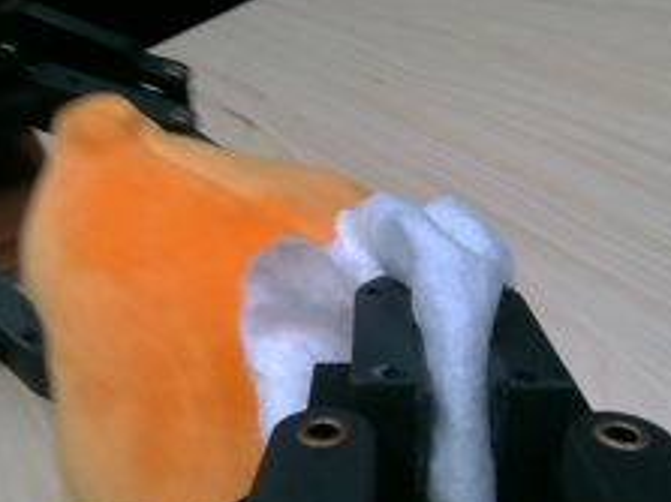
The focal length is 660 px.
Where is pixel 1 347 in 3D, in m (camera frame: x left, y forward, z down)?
(0.075, 0.151, 0.022)

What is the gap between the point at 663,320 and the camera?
233 mm

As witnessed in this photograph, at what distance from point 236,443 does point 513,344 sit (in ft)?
0.157

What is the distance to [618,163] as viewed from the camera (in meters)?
0.306

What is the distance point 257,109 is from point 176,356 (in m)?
0.344

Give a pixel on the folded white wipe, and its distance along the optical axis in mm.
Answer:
(452,356), 84 mm

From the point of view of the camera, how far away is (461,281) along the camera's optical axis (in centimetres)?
9.0

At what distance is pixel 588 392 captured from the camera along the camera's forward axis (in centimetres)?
21.7

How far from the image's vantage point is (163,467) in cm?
10.4

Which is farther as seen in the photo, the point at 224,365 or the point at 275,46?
the point at 275,46

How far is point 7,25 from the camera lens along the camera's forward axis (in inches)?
8.18

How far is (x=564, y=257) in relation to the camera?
0.268 metres

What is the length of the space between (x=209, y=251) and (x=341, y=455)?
6.3 cm

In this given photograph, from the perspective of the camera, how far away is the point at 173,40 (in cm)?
56.7

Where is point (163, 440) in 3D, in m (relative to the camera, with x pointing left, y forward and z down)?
(0.027, 0.105, 0.031)

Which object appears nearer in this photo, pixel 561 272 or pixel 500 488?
pixel 500 488

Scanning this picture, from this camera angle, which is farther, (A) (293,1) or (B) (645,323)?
(A) (293,1)

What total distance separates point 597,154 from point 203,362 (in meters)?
0.263
